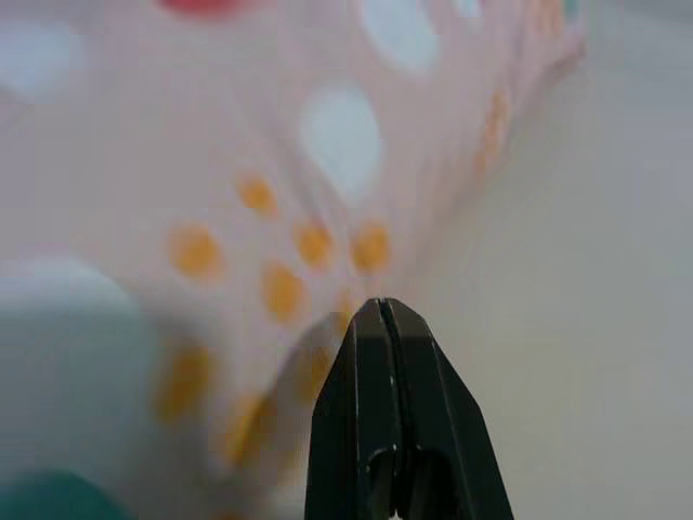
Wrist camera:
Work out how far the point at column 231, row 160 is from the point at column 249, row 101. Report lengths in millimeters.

14 mm

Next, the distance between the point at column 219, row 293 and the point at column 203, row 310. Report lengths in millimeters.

6 mm

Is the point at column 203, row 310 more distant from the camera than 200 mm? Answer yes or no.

no

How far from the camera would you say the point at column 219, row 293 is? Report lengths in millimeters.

99 mm

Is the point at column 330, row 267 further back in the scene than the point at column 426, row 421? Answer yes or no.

yes

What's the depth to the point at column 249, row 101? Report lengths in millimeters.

103 mm

